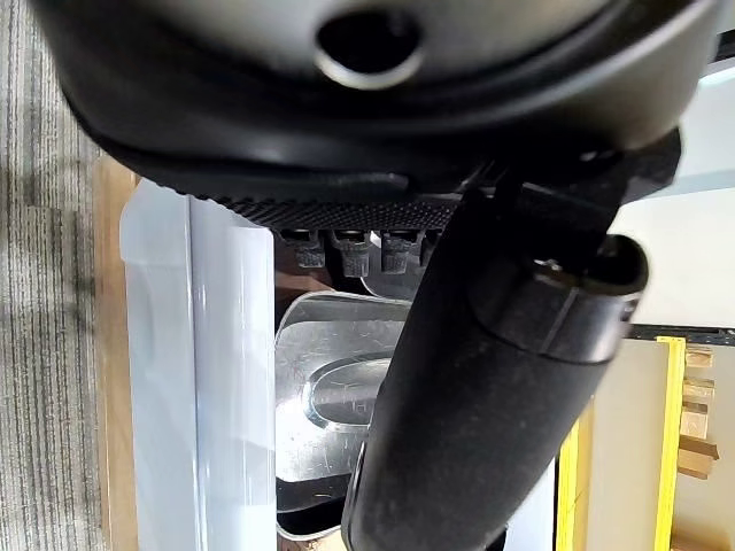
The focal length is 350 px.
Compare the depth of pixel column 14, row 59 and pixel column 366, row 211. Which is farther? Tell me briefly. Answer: That would be pixel column 14, row 59.
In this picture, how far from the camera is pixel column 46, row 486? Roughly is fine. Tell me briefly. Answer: I'd say 40 centimetres.
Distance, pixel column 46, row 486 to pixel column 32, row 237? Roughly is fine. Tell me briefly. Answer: approx 29 centimetres
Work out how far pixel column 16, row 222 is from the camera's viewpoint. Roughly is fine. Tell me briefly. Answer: Roughly 37 centimetres.
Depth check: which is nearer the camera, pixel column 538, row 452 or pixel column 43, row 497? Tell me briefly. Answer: Pixel column 538, row 452 sits closer.
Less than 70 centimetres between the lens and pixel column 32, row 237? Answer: yes
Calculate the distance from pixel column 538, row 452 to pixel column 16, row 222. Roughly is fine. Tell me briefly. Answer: ~54 centimetres
